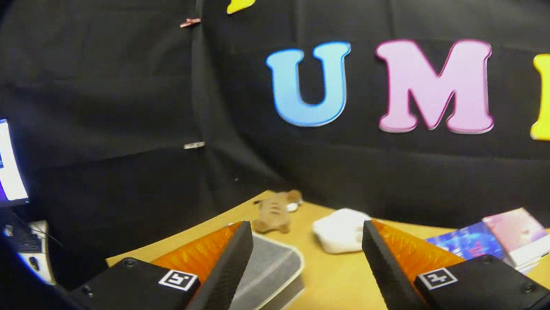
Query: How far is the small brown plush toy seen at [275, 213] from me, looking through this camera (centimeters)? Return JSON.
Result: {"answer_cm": 72.4}
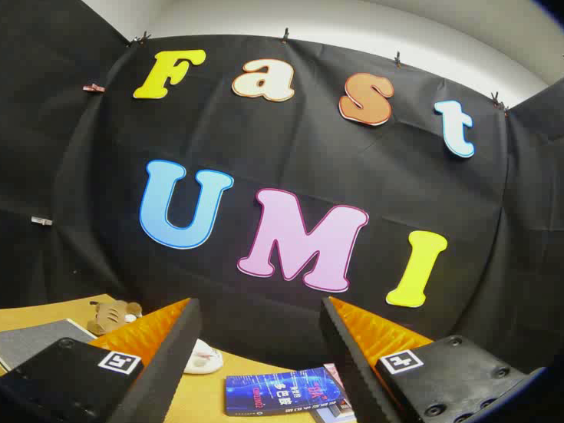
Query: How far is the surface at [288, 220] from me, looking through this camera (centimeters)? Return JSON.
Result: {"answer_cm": 77.7}
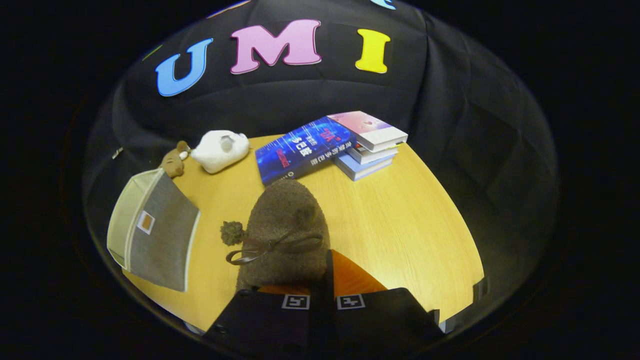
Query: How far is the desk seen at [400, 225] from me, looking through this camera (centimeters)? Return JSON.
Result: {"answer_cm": 32.2}
